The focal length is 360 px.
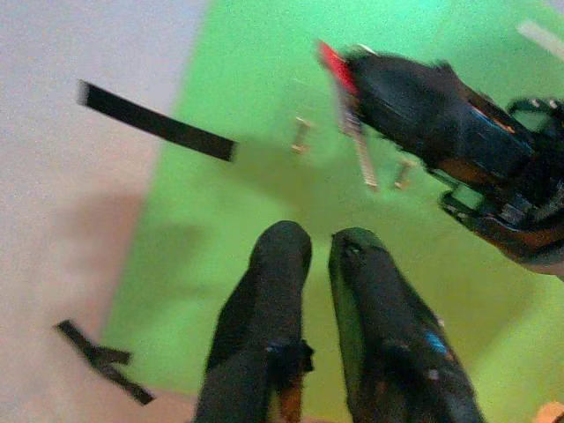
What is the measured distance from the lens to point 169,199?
28.8 centimetres

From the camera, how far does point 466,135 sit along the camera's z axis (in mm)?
127

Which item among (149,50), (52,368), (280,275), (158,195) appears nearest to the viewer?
(280,275)

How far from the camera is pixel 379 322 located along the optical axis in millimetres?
64

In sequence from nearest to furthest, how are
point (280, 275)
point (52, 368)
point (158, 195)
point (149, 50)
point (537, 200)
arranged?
point (280, 275) → point (537, 200) → point (149, 50) → point (158, 195) → point (52, 368)

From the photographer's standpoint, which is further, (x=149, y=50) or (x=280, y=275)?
(x=149, y=50)

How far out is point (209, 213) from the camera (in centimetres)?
29.9

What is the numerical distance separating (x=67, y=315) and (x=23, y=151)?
5.64 inches

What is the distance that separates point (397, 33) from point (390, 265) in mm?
256

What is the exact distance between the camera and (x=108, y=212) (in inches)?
11.16

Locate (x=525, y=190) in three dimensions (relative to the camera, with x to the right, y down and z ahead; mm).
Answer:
(88, -8, 132)

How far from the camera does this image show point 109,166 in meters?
0.271

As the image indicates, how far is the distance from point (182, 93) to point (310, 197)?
0.428 feet

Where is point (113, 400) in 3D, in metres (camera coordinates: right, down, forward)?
(-0.169, 0.186, 0.353)

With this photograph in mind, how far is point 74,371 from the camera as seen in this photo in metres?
0.331

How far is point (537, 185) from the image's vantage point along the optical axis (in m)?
0.131

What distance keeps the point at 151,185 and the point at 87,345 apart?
16.4 cm

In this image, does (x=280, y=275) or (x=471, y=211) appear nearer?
(x=280, y=275)

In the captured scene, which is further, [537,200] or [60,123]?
[60,123]

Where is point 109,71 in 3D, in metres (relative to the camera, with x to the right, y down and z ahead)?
(-0.121, -0.096, 0.248)

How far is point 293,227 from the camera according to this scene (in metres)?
0.100

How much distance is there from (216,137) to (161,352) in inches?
8.26

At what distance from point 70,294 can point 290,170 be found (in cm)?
21.2
